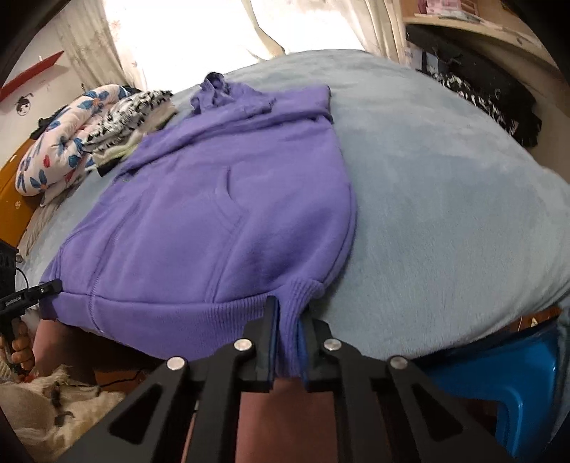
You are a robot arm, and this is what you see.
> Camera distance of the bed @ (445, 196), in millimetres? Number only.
144
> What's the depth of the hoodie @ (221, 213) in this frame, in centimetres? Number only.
17.4
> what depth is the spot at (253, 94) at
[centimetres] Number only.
44.9
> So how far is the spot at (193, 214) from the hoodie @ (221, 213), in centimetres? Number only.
3.1
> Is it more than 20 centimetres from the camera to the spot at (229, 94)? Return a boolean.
True
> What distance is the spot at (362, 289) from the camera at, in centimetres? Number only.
12.2
